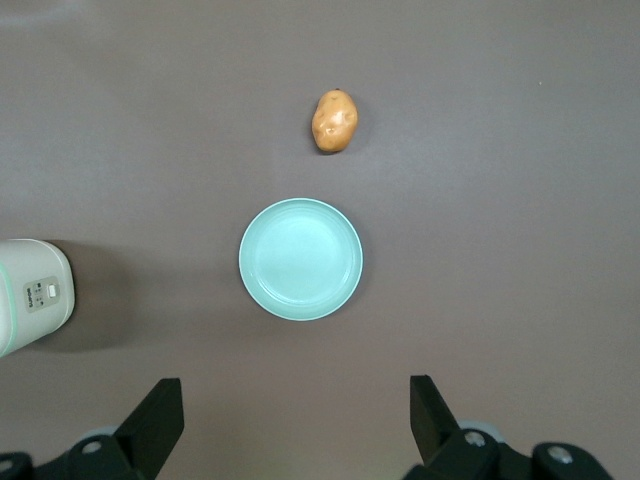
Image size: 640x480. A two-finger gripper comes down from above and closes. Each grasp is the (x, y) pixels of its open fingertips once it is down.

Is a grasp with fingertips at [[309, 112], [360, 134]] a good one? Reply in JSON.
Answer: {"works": true}

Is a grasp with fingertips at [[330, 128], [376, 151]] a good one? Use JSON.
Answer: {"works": false, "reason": "finger_hits_object"}

